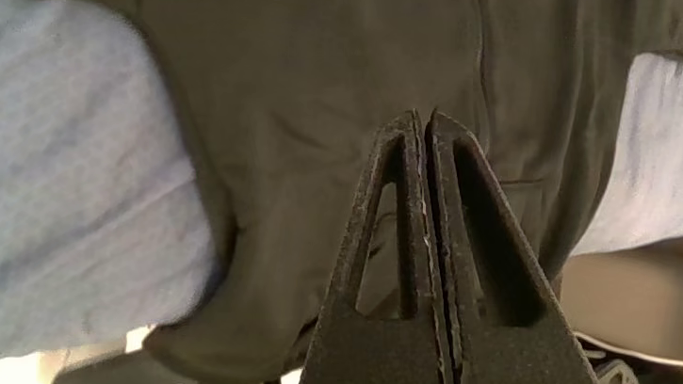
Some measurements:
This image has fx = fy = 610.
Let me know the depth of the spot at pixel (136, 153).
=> about 304 millimetres
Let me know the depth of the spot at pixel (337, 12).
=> about 356 millimetres
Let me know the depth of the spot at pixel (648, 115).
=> about 736 millimetres
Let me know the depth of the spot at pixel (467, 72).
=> about 451 millimetres
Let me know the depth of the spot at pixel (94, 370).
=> about 693 millimetres
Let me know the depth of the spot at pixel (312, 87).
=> about 349 millimetres
